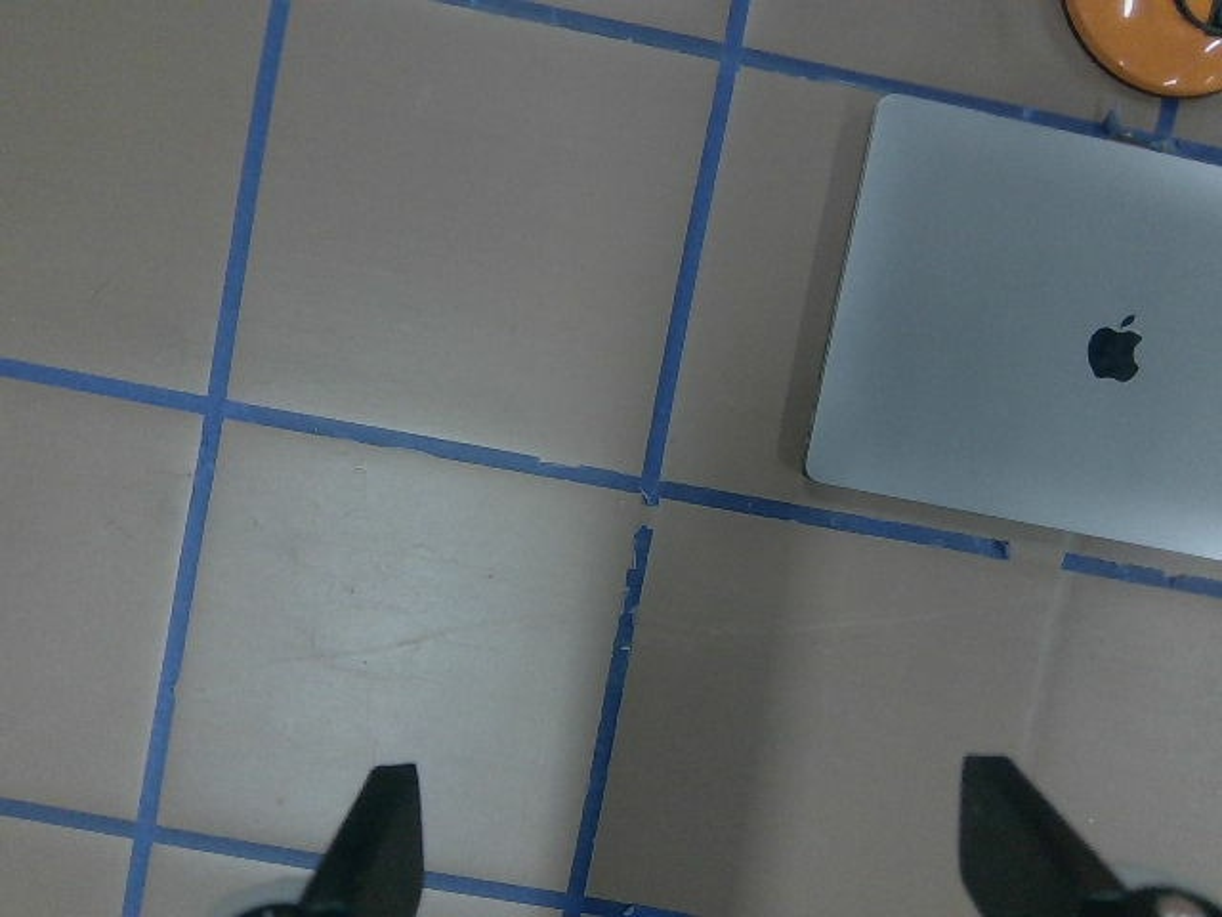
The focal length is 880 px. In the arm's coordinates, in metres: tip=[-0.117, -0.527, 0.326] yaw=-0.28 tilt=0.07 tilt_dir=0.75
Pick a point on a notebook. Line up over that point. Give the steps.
Notebook: at (1024, 354)
Going straight down, the gripper lands at: (618, 538)
Gap right in the picture ≈ 0.224 m
Gap up in the picture ≈ 0.099 m
Picture right, in the arm's axes = (cos(yaw), sin(yaw)) = (cos(-0.28), sin(-0.28)) = (0.961, -0.276)
Picture up, in the arm's axes = (-sin(yaw), cos(yaw)) = (0.276, 0.961)
Move = gap right × picture right + gap up × picture up = 0.224 × (0.961, -0.276) + 0.099 × (0.276, 0.961) = (0.243, 0.033) m
Target = tip + move = (-0.117, -0.527) + (0.243, 0.033) = (0.126, -0.494) m
Length of the move = √(0.243² + 0.033²) = 0.245 m
Lined up already (within 0.02 m)? 0.245 ≥ 0.02, so no
